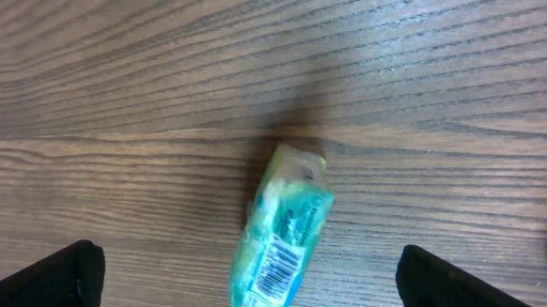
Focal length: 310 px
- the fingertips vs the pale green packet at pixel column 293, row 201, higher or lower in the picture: lower
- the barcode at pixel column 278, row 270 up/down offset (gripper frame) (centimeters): down: 3
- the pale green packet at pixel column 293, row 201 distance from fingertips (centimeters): 3
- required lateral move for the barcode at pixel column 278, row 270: right
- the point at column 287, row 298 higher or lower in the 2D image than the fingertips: lower
